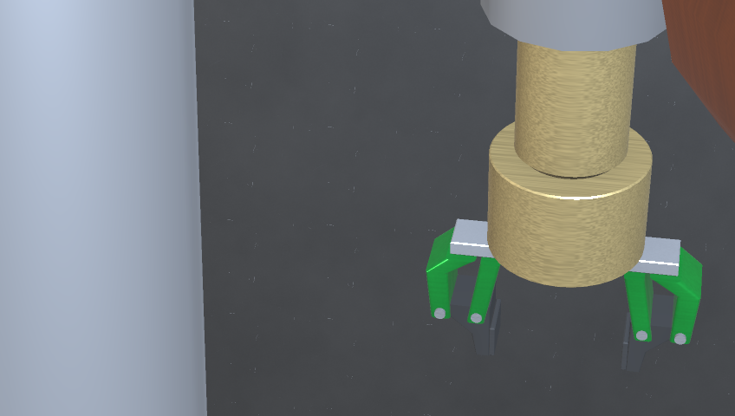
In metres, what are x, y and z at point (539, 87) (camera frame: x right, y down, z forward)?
(0.062, -0.043, 0.564)

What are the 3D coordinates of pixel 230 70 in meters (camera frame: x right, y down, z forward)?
(-0.080, -0.080, 0.912)

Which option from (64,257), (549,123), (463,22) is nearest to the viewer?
(64,257)

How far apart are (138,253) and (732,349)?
2.199 feet

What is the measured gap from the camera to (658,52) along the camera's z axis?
0.880m

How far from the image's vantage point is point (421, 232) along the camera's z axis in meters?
0.931

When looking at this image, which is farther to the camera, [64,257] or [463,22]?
[463,22]

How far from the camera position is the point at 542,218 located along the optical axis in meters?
0.582

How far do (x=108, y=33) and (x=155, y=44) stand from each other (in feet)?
0.042

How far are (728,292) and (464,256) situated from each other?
0.344m

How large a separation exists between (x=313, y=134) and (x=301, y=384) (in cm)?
16.2

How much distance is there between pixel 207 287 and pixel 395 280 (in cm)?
11.6

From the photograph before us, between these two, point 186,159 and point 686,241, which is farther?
point 686,241

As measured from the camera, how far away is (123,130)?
1.021 feet

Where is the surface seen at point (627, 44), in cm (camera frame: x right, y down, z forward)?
(8.9, -5.6, 53.6)

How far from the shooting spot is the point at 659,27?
541 millimetres

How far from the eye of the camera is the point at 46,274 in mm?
313

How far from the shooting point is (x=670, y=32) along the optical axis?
309 mm

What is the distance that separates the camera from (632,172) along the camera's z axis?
58.6 cm

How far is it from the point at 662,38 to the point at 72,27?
0.622 m

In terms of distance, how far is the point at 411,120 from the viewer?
90.9cm

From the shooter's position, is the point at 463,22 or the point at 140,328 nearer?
the point at 140,328

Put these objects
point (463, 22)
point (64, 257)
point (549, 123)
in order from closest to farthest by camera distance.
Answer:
point (64, 257) → point (549, 123) → point (463, 22)
